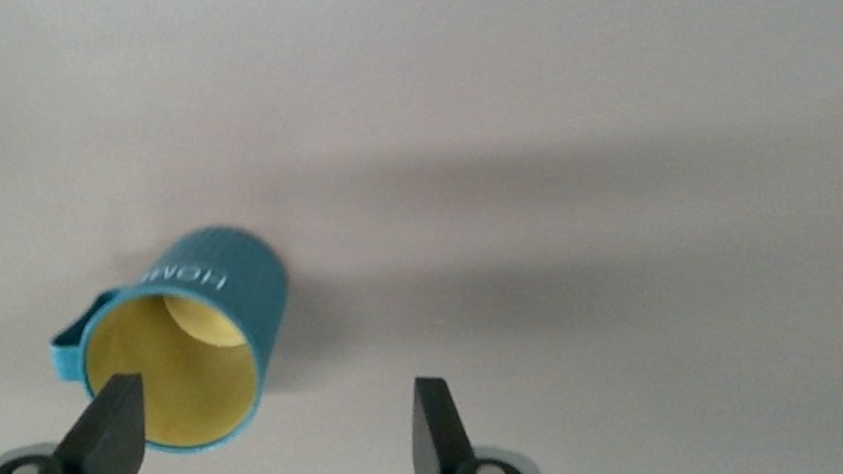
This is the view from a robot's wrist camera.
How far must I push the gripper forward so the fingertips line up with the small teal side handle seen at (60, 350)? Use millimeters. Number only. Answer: 157
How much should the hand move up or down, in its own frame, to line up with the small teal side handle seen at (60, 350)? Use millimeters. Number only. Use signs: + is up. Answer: -49
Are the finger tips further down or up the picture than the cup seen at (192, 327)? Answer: Down
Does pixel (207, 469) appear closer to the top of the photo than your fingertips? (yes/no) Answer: No
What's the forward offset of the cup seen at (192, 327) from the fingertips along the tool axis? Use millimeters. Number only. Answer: 189
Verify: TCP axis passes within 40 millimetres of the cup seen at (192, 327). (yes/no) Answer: No
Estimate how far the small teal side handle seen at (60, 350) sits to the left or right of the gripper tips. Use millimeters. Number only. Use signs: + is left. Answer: 120
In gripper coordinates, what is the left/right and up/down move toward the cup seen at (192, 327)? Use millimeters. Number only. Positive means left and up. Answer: [60, -49]
